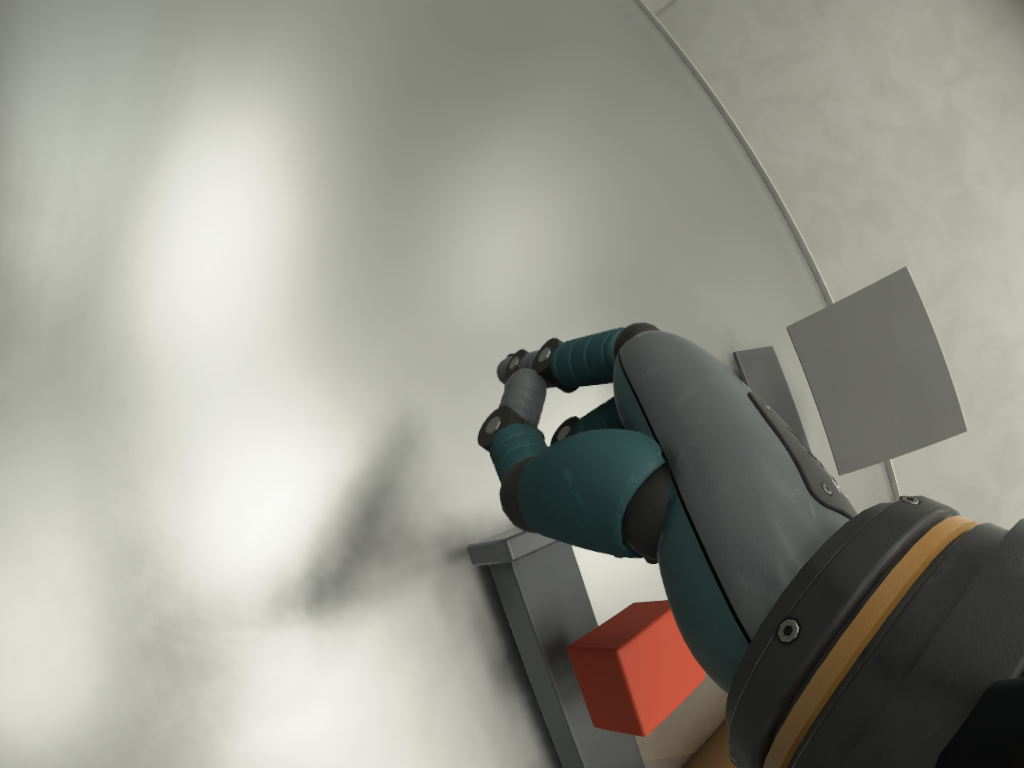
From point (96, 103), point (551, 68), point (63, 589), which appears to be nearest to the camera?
point (63, 589)

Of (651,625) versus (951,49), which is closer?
(651,625)

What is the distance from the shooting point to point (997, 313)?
2.095m

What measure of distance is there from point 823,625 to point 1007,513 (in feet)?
13.328

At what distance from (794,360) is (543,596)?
0.651 meters

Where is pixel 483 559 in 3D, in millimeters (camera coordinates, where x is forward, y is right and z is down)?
(235, -14, 88)

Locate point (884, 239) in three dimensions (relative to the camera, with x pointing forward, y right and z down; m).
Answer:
(2.681, 2.649, -1.028)

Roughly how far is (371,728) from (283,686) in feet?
0.164

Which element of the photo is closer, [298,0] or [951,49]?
[298,0]

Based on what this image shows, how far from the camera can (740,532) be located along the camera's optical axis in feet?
0.238

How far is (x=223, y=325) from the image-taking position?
0.750ft

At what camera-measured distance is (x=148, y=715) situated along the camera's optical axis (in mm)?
139

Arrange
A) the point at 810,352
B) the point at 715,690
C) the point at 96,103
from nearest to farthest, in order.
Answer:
1. the point at 96,103
2. the point at 715,690
3. the point at 810,352

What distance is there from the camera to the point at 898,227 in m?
2.581

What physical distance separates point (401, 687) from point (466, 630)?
5.0 cm

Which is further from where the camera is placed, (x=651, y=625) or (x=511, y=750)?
(x=511, y=750)

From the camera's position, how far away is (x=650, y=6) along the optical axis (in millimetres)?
3572

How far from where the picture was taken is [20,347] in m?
0.154

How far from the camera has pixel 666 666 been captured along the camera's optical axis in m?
0.197

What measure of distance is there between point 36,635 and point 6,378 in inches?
4.75

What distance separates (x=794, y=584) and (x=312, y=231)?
304 mm

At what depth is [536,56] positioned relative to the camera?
0.571m

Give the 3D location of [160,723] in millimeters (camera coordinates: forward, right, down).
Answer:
(141, -156, 151)
